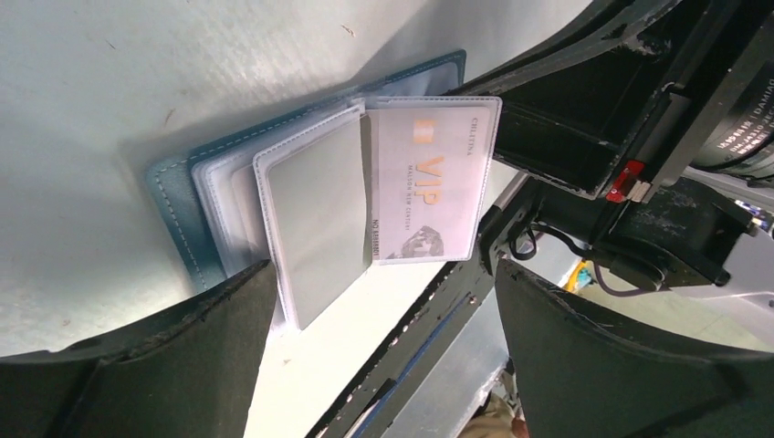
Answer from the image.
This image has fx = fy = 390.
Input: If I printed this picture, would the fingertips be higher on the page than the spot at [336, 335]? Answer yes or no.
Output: yes
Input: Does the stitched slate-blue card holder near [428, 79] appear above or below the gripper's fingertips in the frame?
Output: above
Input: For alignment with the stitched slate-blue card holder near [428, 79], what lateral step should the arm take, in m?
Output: right by 0.021 meters
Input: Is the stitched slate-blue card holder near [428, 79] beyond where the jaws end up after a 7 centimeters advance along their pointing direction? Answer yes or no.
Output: yes
